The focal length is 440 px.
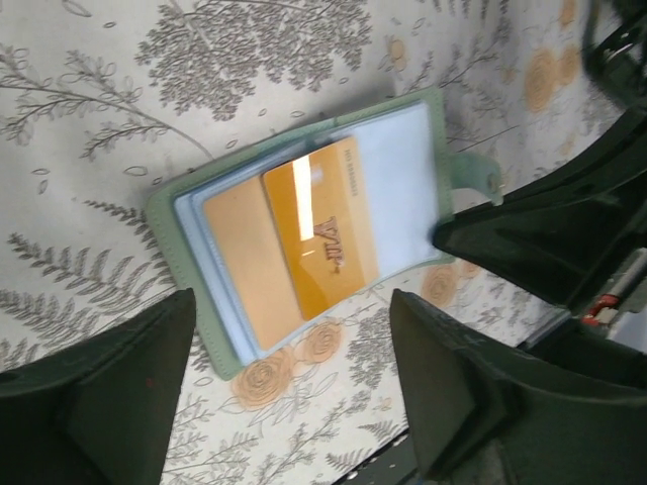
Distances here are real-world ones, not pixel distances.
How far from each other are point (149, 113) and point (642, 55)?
0.398 meters

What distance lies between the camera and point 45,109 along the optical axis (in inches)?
5.83

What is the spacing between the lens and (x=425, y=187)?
240mm

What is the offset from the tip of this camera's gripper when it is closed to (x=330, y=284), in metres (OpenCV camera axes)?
(0.013, 0.002, 0.083)

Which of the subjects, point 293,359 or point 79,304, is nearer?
point 79,304

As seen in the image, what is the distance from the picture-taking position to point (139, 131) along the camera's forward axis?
0.554ft

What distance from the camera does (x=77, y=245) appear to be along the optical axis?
0.539 ft

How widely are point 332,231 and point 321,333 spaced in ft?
0.228

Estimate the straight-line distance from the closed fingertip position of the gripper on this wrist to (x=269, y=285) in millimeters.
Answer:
63

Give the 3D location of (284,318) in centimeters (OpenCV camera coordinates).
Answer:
(-2.0, 3.9, 22.1)

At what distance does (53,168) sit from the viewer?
15.3 cm

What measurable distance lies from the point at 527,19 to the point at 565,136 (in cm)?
11.6

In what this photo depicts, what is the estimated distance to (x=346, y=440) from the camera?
29.5 cm

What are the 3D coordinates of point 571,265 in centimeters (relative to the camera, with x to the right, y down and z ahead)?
(12.8, 1.2, 23.1)

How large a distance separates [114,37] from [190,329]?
0.110 m

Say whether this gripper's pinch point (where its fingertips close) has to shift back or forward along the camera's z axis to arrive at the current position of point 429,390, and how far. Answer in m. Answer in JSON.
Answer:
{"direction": "back", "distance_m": 0.038}

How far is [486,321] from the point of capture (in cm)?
37.1

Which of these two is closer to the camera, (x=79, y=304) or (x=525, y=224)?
(x=79, y=304)

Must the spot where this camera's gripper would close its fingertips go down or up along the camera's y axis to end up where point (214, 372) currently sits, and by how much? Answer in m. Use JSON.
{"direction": "down", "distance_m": 0.046}

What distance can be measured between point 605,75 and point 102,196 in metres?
0.391

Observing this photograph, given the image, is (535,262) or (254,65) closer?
(254,65)

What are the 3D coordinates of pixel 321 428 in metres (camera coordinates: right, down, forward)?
(-0.001, 0.120, 0.278)

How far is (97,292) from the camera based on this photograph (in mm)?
173

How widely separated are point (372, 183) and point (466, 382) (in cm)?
15.0

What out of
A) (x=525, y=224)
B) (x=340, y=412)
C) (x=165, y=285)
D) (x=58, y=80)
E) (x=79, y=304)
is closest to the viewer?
(x=58, y=80)

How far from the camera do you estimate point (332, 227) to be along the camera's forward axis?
0.220m

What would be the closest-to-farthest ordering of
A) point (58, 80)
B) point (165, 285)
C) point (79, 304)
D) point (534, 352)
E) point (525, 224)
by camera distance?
point (58, 80), point (79, 304), point (165, 285), point (525, 224), point (534, 352)
